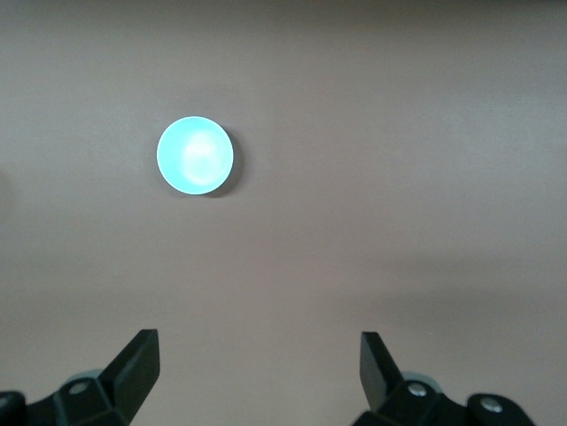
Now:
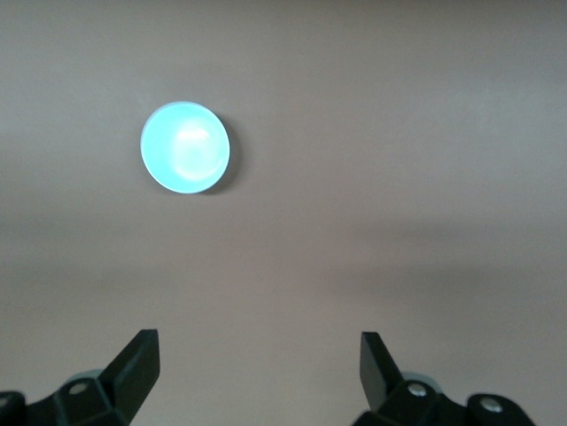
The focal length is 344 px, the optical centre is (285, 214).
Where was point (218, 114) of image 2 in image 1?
[223, 126]
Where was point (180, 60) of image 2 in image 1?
[191, 81]
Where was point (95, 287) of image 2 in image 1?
[111, 282]
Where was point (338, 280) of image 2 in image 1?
[331, 274]
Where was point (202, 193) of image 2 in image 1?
[208, 196]
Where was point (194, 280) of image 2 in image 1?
[200, 275]
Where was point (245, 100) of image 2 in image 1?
[247, 115]
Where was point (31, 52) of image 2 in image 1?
[65, 77]
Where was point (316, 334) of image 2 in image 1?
[312, 325]
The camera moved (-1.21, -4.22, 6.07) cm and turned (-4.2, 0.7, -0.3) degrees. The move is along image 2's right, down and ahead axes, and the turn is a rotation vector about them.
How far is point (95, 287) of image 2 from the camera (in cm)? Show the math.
Same point in image 1: (111, 282)
Lens distortion: small
Without the rotation = (111, 282) rotated by (4.2, -0.7, 0.3) degrees = (107, 256)
Disparity in y = 256 − 287 = -31 px
Pixels from centre = 256 − 214 = 42 px
Depth = (focal length × move down − pixels from centre × move ahead) ÷ disparity = (344 × (-4.22) − 42 × 6.07) ÷ (-31) = (-1451.68 − 254.94) ÷ (-31) = -1706.62 ÷ (-31) = 55.1 cm
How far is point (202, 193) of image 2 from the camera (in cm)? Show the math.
Same point in image 1: (208, 196)
Lens distortion: small
Without the rotation = (208, 196) rotated by (4.2, -0.7, 0.3) degrees = (203, 170)
Disparity in y = 170 − 193 = -23 px
Pixels from centre = 170 − 214 = -44 px
Depth = (focal length × move down − pixels from centre × move ahead) ÷ disparity = (344 × (-4.22) − (-44) × 6.07) ÷ (-23) = (-1451.68 − (-267.08)) ÷ (-23) = -1184.6 ÷ (-23) = 51.5 cm
